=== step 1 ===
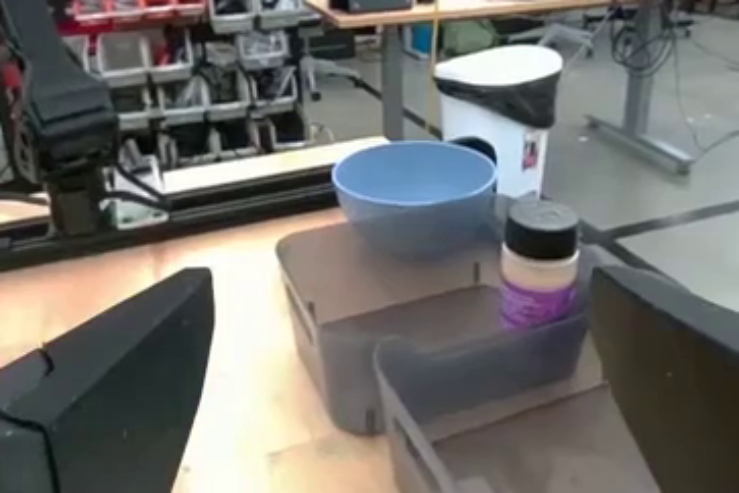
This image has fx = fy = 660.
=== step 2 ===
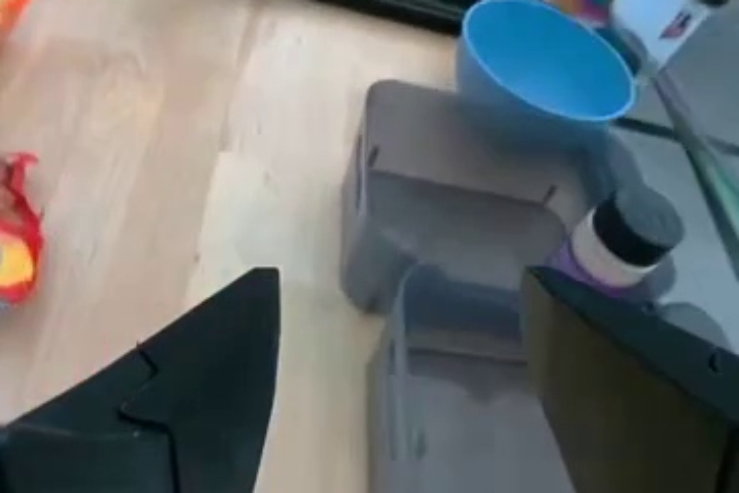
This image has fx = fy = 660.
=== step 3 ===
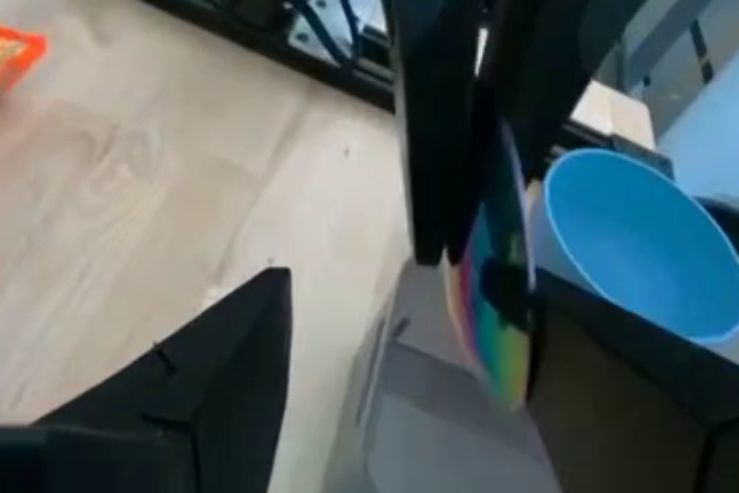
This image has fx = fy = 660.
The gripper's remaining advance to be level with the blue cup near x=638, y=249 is 32.3 cm.
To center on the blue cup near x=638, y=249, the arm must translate right.
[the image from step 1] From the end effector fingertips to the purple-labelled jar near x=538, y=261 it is 31.9 cm.
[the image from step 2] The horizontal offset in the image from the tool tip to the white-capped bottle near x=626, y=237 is 14.9 cm to the right.
